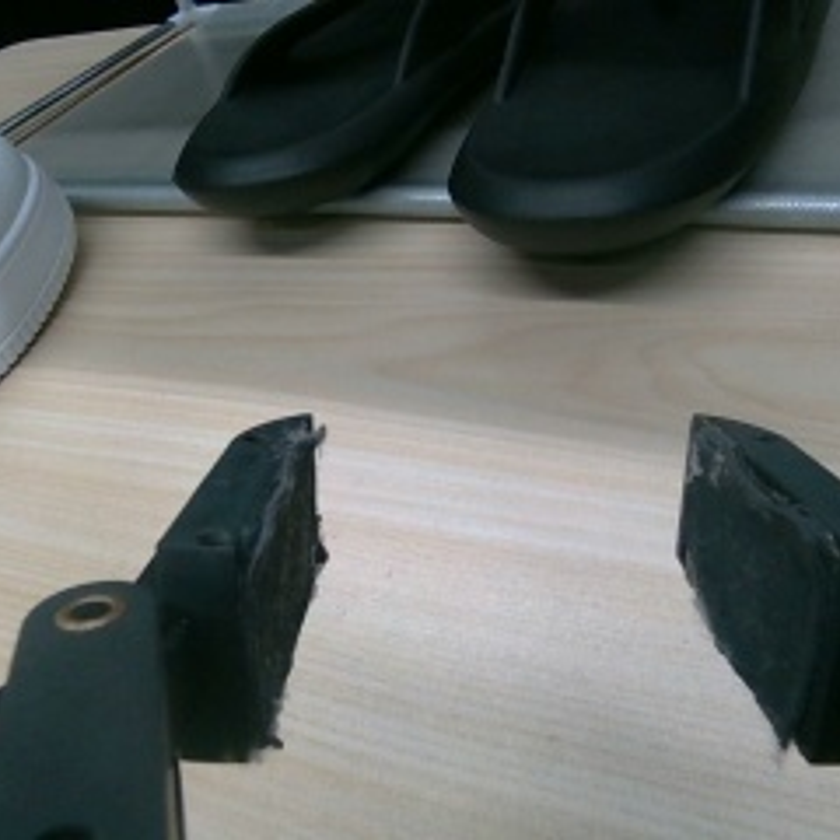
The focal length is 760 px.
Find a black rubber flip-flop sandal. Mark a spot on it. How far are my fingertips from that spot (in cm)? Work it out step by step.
Where the fingertips would meet: at (492, 463), depth ≈ 11.2 cm
Black rubber flip-flop sandal: at (628, 124), depth ≈ 22.2 cm
Ahead = object depth - fingertip depth = 22.2 - 11.2 = 11.0 cm
Right of the fingertips ≈ 4.8 cm
Down from the fingertips ≈ -9.3 cm
Straight-line distance = sqrt(ahead^2 + right^2 + down^2) = sqrt(11.0^2 + 4.8^2 + (-9.3)^2) = 15.2 cm
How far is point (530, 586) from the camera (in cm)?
16.4
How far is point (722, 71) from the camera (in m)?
0.235
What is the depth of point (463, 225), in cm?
27.4
